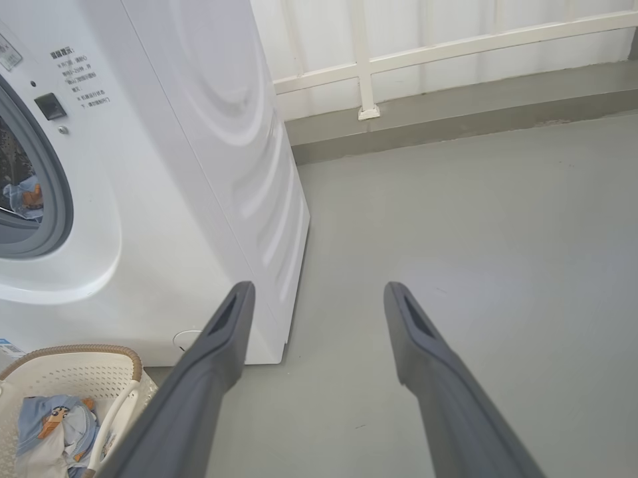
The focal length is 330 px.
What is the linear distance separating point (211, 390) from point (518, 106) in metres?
1.10

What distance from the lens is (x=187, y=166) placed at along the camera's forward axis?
32.6 cm

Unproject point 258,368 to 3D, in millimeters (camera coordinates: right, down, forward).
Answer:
(-103, 220, 555)

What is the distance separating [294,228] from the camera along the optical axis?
2.265 ft

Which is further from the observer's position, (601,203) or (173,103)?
(601,203)

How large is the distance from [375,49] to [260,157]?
2.257 ft

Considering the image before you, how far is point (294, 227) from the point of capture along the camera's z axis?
27.22 inches

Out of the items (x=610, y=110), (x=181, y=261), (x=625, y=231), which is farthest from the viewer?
(x=610, y=110)

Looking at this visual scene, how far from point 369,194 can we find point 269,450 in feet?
2.06

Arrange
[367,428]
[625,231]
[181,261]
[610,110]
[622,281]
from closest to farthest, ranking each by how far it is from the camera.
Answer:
[181,261], [367,428], [622,281], [625,231], [610,110]

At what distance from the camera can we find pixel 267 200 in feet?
1.77

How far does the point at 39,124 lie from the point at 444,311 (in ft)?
1.95

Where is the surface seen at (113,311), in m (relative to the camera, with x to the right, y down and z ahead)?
(-0.301, 0.106, 0.466)

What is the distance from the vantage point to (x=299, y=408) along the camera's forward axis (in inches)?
19.15

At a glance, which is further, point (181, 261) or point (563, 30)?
point (563, 30)

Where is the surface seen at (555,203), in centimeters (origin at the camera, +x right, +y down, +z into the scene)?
(49.4, -7.4, 68.8)

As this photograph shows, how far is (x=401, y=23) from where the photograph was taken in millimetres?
935

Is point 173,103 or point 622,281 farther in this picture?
point 622,281

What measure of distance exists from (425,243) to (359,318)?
0.23 m

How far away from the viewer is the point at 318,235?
0.80 m

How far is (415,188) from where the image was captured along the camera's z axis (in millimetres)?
850

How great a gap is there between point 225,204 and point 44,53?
0.21 m

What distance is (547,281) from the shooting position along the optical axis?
0.55m
